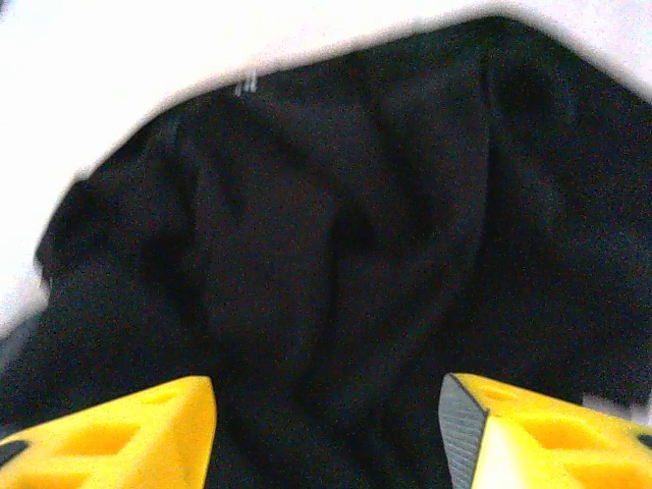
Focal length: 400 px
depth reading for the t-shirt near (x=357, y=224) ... 18 centimetres
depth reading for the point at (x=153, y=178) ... 22 centimetres
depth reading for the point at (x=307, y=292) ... 18 centimetres
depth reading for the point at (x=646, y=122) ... 18 centimetres
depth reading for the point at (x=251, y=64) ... 27 centimetres
